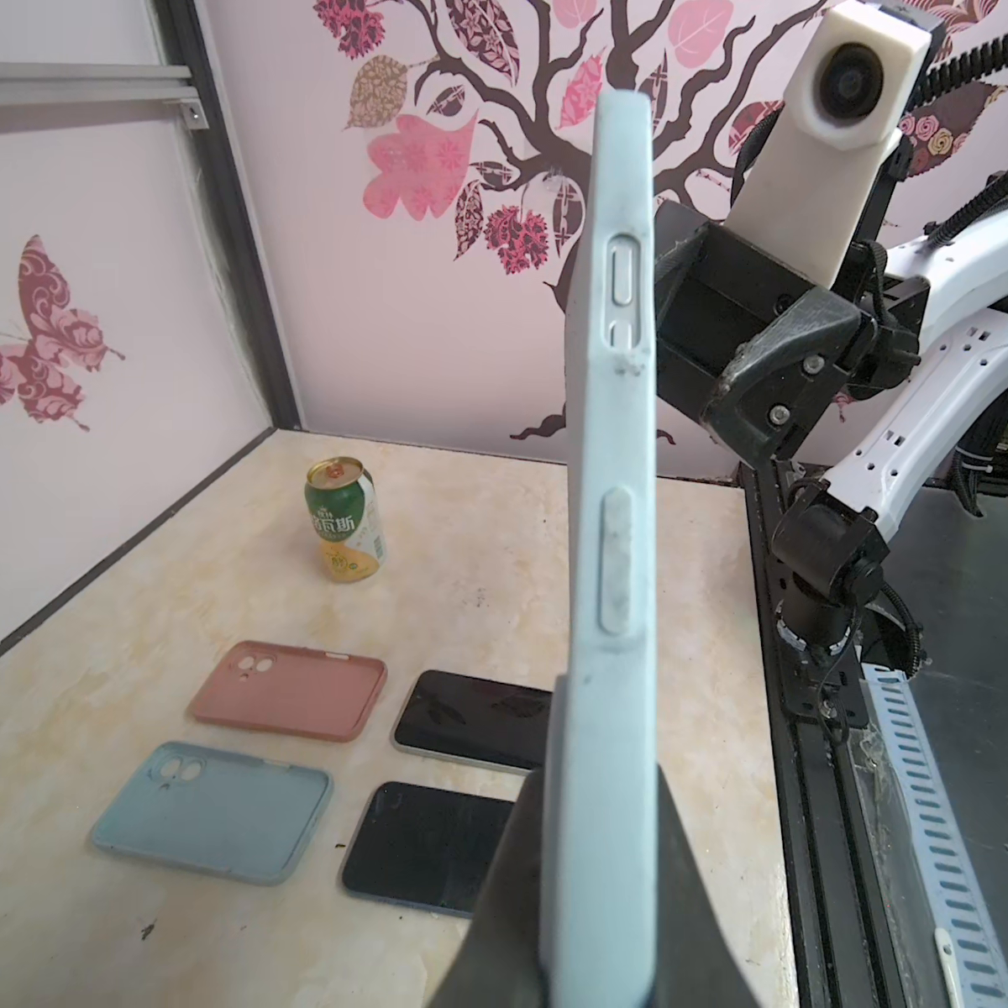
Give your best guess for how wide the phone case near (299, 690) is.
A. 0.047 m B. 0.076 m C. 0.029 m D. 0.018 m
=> B
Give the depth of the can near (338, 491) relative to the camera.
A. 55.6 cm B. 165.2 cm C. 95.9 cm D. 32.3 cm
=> A
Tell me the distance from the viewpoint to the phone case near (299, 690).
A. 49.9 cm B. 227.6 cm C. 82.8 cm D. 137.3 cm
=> A
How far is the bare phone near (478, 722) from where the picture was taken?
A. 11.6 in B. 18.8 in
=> B
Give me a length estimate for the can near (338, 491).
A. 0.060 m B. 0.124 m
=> B
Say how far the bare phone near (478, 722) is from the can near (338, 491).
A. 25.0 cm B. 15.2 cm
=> A
